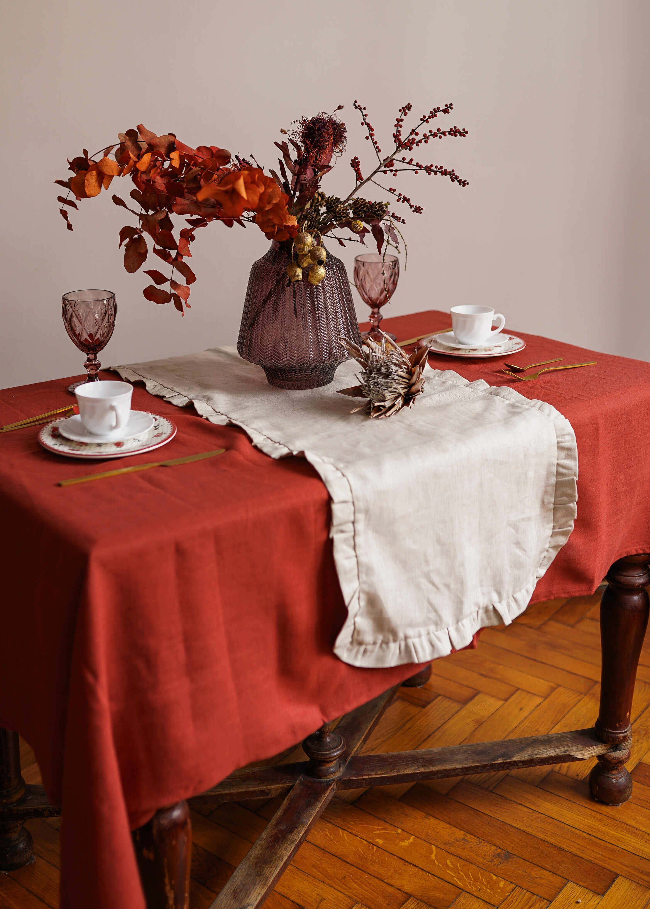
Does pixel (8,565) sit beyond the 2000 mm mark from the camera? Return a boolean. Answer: False
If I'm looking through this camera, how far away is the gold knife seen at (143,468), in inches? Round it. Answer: I'd say 67 in.
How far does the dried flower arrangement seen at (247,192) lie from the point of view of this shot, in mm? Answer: Approximately 1785 mm.
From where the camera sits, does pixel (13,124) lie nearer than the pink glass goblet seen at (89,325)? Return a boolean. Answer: False
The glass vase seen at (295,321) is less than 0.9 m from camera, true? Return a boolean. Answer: False
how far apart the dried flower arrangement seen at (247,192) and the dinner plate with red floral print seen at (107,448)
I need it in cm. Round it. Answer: Straight line: 41 cm.
